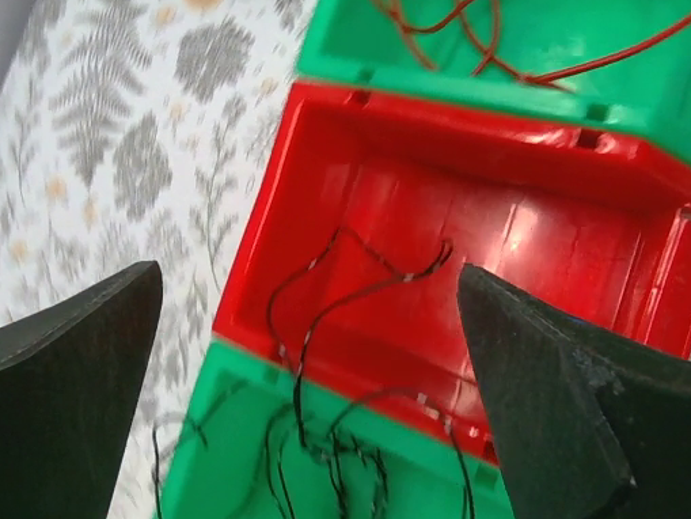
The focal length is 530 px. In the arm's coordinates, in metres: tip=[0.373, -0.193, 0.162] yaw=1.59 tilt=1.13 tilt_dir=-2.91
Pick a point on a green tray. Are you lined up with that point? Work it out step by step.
Green tray: at (686, 95)
Where the gripper would land if it went straight down: (424, 300)
Error right in the picture ≈ 0.123 m
Error up in the picture ≈ 0.087 m
Picture right, in the arm's axes = (cos(yaw), sin(yaw)) = (cos(1.59), sin(1.59)) = (-0.019, 1.000)
Picture up, in the arm's axes = (-sin(yaw), cos(yaw)) = (-1.000, -0.019)
Move = error right * picture right + error up * picture up = 0.123 * (-0.019, 1.000) + 0.087 * (-1.000, -0.019) = (-0.089, 0.121) m
New position = tip + move = (0.373, -0.193) + (-0.089, 0.121) = (0.284, -0.072) m
Length of the move = sqrt((-0.089)^2 + 0.121^2) = 0.150 m
Lined up (within 0.02 m)? 0.150 >= 0.02, so no
